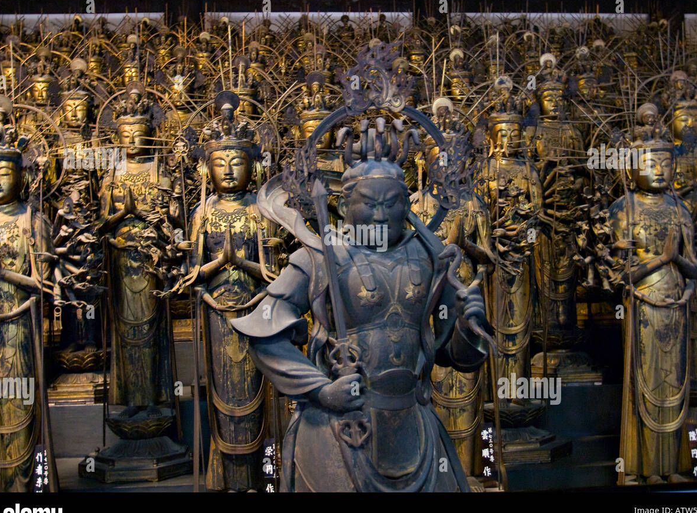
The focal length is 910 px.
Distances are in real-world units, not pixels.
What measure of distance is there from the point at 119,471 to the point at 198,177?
6.54 feet

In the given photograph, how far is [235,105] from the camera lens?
19.2 feet

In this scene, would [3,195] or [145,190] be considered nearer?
[3,195]

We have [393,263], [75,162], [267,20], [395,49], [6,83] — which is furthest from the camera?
[267,20]

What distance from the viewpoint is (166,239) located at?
587 centimetres

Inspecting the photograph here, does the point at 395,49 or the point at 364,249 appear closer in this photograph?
the point at 364,249

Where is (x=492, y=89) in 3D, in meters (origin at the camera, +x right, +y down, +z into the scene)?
(1.06, -1.23, 6.65)

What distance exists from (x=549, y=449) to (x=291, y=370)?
3205 millimetres

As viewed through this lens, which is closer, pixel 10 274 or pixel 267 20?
pixel 10 274

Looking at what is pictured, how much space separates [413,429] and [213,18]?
24.7 ft

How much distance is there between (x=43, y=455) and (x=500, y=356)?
3.04 m

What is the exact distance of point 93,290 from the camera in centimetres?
563

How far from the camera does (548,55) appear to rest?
7238mm

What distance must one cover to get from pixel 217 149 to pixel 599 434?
3295mm

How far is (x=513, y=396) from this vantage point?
6202 millimetres

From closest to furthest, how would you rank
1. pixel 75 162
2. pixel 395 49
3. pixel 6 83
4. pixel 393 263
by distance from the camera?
pixel 393 263 → pixel 395 49 → pixel 75 162 → pixel 6 83

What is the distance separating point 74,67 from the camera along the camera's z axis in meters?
7.33

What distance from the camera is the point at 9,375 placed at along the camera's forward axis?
5382mm

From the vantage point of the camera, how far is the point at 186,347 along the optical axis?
7377 millimetres

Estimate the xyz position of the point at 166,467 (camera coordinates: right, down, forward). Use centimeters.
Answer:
(-119, 138, 593)

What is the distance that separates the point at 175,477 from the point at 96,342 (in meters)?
2.04

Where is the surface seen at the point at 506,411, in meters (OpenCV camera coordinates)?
(1.09, 1.07, 6.23)

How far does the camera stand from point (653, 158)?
18.5 ft
